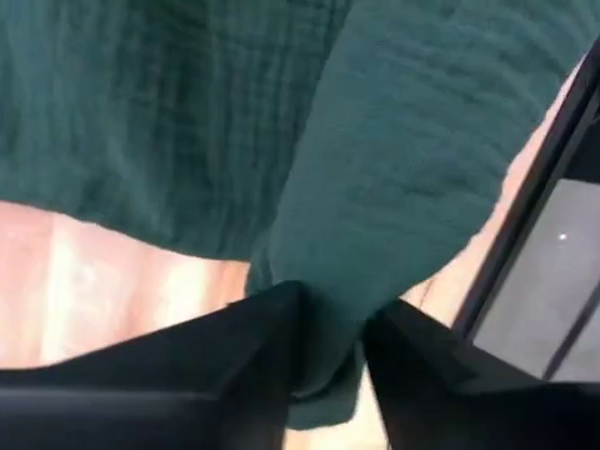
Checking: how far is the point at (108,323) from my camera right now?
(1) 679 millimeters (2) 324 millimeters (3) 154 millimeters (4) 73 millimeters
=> 3
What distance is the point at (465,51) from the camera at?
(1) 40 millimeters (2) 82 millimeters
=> 2
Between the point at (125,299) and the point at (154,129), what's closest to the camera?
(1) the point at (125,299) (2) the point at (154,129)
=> 2
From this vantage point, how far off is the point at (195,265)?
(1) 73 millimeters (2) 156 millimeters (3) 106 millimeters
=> 2
